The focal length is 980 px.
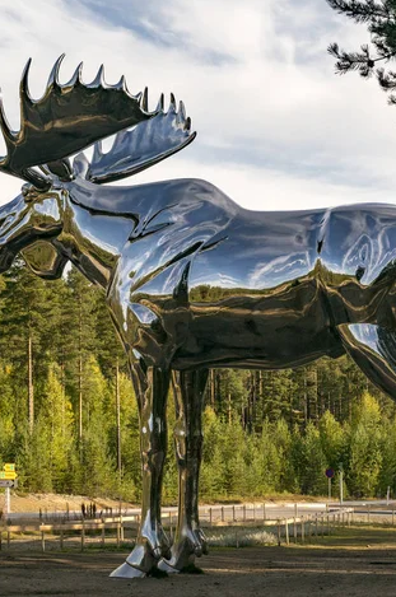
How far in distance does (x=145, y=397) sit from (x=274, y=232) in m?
2.71

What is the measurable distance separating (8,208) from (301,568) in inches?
295

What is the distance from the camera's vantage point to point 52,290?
77412 millimetres

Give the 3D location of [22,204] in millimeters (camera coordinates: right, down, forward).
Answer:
(-2556, -1371, 14270)

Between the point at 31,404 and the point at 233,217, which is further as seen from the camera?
the point at 31,404

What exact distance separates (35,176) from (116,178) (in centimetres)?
128

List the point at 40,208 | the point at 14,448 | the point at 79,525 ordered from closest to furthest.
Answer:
the point at 40,208 < the point at 79,525 < the point at 14,448

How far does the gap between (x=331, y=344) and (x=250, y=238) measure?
1668mm

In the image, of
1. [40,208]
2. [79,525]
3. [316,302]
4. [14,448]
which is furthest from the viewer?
[14,448]

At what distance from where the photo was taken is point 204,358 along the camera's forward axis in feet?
41.9

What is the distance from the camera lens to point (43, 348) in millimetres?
78935

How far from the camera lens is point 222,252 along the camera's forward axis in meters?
12.4

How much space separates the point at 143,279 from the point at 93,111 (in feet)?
8.15

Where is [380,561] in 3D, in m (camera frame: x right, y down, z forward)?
(3.36, 4.86, 18.08)

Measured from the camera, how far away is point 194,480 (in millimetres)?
14142

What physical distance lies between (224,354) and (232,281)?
1.04 m

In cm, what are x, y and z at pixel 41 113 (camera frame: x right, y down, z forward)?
(-210, -248, 1319)

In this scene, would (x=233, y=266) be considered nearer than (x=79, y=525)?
Yes

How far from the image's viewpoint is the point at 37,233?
14164 millimetres

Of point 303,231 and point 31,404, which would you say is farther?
point 31,404

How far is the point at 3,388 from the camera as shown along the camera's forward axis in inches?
3128

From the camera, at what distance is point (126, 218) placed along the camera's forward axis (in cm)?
1324

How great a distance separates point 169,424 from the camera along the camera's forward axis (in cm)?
7094
